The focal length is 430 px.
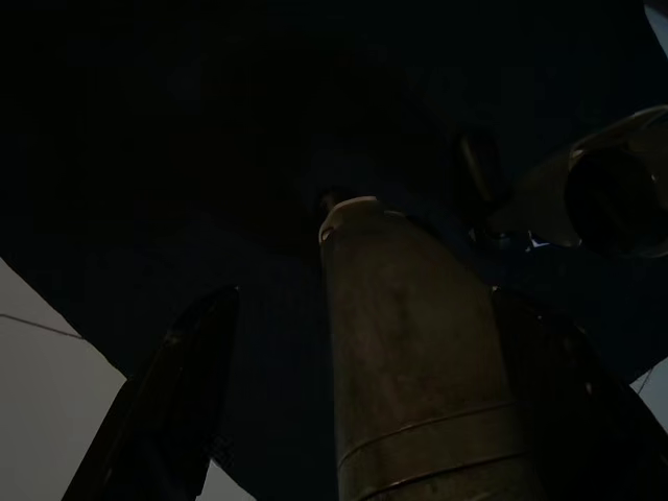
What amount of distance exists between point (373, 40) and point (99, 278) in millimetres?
476

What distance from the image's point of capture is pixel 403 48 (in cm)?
57.9

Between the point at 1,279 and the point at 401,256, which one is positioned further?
the point at 1,279

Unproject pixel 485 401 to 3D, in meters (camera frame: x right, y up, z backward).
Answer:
(0.036, -0.037, -0.104)

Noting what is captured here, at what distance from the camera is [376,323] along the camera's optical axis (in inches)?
5.39

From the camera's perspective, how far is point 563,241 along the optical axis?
1.227 feet

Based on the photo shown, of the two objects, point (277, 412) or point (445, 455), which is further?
point (277, 412)

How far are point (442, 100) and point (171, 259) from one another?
1.402 feet

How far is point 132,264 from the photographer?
549mm

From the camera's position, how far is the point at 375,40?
0.57 meters

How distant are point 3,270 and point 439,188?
573 millimetres

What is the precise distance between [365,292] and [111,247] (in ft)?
1.62

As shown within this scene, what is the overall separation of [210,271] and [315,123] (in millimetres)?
242

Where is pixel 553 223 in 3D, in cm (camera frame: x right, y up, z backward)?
(18.9, 2.2, -37.2)

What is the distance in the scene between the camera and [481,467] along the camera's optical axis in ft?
0.31

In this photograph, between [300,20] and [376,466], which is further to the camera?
[300,20]

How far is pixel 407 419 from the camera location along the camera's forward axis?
108 millimetres

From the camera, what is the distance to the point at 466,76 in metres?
0.60

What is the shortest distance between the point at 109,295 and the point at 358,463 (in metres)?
0.53

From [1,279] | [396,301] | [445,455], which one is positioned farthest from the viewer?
[1,279]

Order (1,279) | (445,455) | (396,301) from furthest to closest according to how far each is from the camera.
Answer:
(1,279) > (396,301) > (445,455)

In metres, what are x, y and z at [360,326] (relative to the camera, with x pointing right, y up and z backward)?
(0.008, -0.025, -0.141)

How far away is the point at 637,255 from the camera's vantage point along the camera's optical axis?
0.29m
